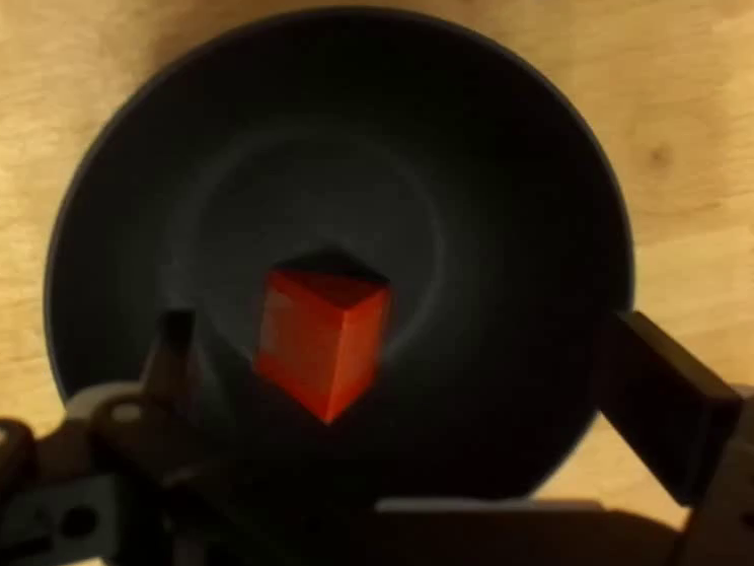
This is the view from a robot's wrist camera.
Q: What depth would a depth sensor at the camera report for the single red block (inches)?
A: 10.1 inches from the camera.
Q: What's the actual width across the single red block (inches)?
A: It measures about 1.7 inches.
